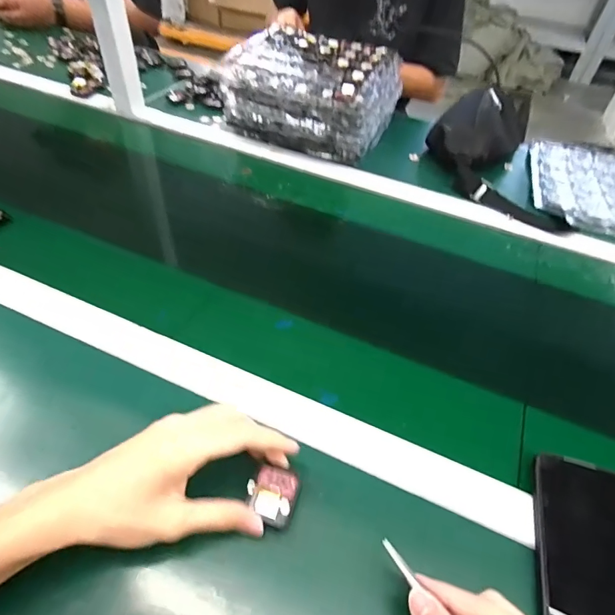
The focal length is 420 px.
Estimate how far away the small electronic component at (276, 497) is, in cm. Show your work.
Edge pixels: (283, 468), (266, 525)
Real span ≈ 4.7 cm
Span in the image = √((283 − 266)² + (525 − 468)²) = 59 px
Distance = focal length × real span / span in the image = 420 × 4.7 / 59 = 33.5 cm
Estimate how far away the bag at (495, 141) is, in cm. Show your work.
Edge pixels: (488, 86), (554, 232)
Real span ≈ 27.8 cm
Span in the image = √((554 − 488)² + (232 − 86)²) = 160 px
Distance = focal length × real span / span in the image = 420 × 27.8 / 160 = 73.0 cm
